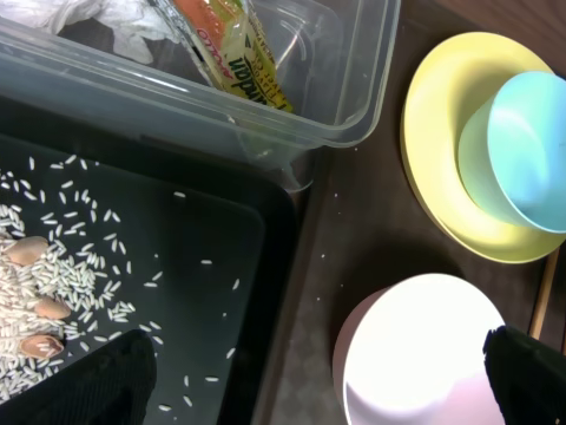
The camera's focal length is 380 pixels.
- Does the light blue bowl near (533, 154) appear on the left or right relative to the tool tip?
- That's right.
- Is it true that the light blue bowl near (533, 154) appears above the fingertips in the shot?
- Yes.
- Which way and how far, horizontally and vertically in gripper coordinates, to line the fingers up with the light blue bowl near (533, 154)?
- Move 18.2 centimetres to the right and 2.4 centimetres down.
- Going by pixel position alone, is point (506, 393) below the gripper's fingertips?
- Yes.
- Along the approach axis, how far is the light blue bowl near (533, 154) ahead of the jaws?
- 23.9 centimetres ahead.
